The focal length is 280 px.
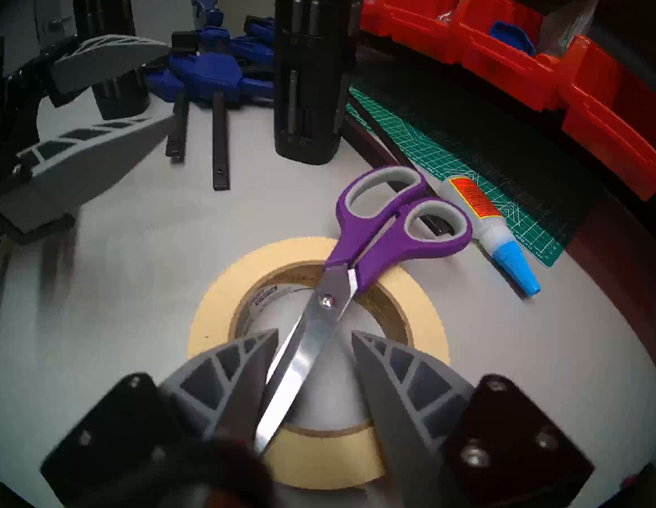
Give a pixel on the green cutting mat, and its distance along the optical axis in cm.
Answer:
(463, 152), 29.3 cm

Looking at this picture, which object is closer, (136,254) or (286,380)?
(286,380)

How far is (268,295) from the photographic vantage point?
14.4 centimetres

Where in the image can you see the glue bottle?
(494, 233)

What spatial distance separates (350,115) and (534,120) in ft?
1.028

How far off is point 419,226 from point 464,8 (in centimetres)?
18.6

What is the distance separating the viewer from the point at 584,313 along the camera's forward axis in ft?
0.564

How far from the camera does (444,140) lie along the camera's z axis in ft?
1.005

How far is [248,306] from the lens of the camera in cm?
12.9

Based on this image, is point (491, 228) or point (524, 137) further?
point (524, 137)

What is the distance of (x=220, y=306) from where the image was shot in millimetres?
120

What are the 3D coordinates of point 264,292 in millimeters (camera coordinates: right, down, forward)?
(-33, 20, 138)

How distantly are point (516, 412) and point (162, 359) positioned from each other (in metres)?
0.144

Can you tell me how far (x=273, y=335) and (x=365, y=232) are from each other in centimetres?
6.9

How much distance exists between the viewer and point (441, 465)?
0.051 metres

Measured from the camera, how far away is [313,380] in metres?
0.126

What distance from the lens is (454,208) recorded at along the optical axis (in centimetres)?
15.5

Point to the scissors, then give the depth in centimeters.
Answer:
(354, 256), 13.6 centimeters

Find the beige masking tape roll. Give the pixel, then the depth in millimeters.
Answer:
(218,315), 117 millimeters

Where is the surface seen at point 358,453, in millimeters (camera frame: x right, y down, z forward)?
(11, 71, 89)

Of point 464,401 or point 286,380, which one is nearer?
point 464,401
